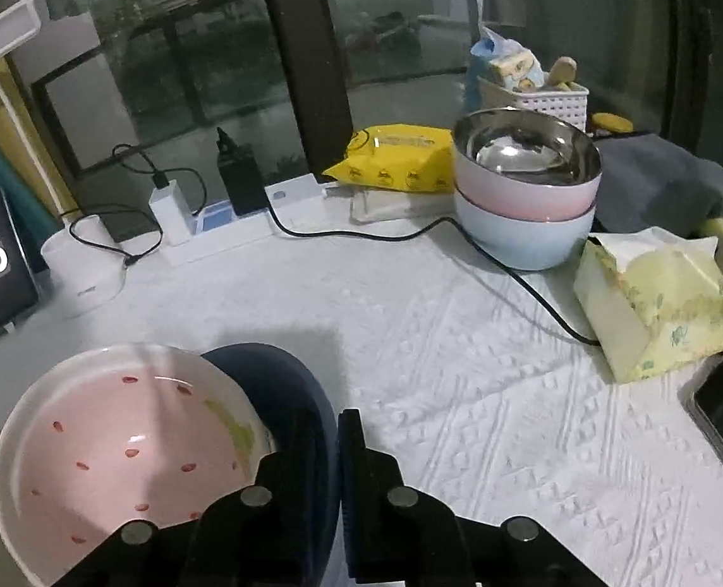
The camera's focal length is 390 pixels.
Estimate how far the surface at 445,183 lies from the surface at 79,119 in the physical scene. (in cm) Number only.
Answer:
197.5
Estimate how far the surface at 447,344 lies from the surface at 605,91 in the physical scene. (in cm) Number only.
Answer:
74.6
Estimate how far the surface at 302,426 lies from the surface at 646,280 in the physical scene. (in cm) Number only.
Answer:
21.7
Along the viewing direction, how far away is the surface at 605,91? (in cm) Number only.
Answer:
62.1
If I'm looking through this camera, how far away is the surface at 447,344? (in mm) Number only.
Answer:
264
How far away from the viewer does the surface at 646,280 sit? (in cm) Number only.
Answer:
19.3
